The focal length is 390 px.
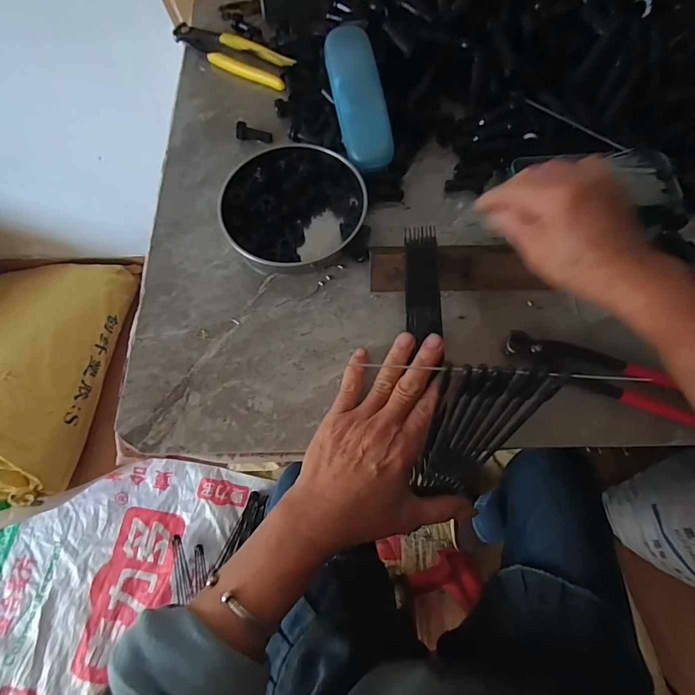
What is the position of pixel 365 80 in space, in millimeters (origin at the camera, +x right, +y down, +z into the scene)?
(18, -270, 398)

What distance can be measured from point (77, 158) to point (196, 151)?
1.032 meters

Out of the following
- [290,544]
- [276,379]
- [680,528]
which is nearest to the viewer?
[290,544]

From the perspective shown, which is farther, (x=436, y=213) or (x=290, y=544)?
(x=436, y=213)

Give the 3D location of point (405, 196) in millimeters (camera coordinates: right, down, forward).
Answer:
(60, -158, 411)

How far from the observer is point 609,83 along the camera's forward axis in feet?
1.388

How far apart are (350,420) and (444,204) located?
0.250 meters

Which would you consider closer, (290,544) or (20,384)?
(290,544)

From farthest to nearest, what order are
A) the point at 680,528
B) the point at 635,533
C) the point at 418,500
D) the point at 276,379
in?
the point at 635,533
the point at 680,528
the point at 276,379
the point at 418,500

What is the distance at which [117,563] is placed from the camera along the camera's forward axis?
0.997 meters

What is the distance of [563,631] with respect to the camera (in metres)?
0.436

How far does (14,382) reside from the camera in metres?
0.962

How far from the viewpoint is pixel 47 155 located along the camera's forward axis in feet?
3.686

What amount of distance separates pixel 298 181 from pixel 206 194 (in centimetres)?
10.4

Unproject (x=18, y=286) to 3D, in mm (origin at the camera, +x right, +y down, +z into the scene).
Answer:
(-923, -172, 1104)

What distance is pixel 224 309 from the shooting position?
0.369 m

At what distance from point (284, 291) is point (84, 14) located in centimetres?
124.7

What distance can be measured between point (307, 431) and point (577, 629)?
387 mm

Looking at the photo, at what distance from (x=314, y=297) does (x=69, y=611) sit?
113.6 cm

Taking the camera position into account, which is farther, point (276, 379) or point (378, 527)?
point (276, 379)

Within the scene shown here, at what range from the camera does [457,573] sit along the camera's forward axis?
0.857 metres

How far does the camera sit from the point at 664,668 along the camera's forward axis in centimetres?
95.9

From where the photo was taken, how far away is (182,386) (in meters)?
0.346
